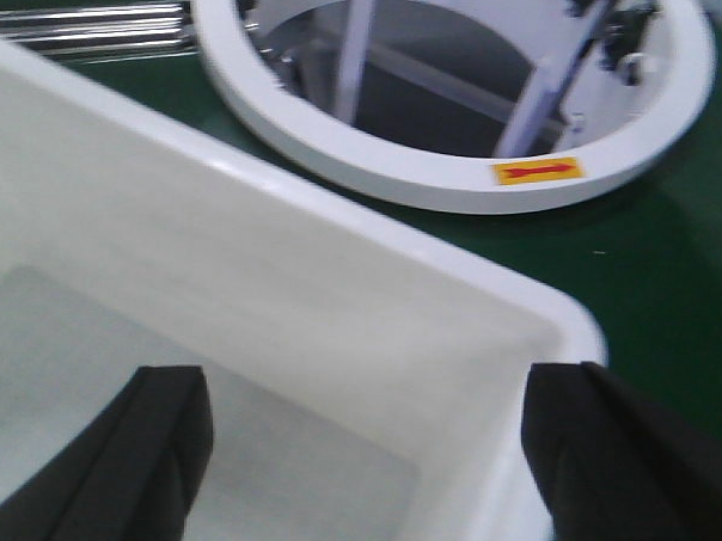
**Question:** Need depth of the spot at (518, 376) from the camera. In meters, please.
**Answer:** 0.240

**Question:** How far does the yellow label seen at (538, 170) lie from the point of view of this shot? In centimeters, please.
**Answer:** 50.6

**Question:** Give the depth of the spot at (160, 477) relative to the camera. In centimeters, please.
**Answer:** 8.2

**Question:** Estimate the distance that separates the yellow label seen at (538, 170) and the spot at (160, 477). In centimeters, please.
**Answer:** 47.4

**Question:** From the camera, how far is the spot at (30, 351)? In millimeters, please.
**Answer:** 428

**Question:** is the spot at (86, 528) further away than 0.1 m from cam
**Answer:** no

